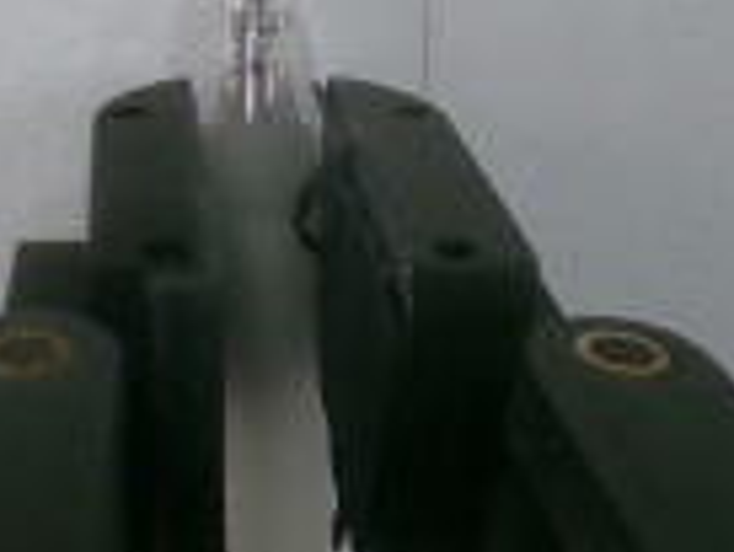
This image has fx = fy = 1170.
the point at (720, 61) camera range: 11.7 cm
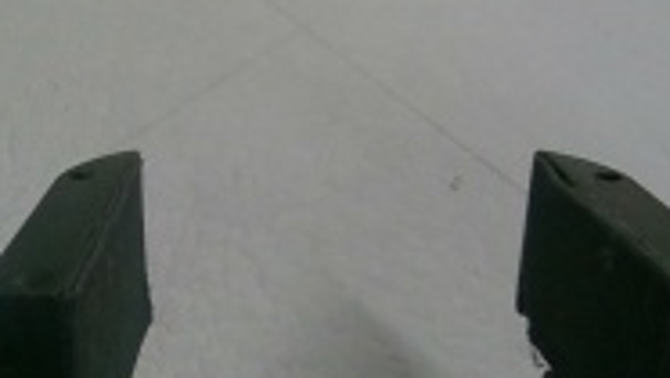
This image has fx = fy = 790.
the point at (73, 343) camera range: 6.7 cm
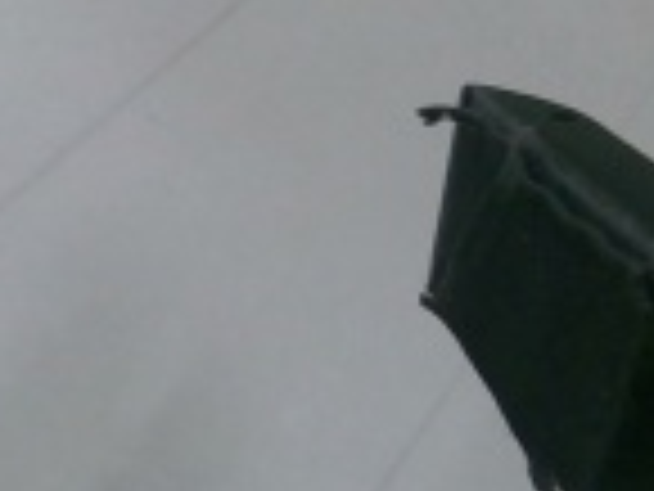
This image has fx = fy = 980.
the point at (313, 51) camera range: 24.2 cm
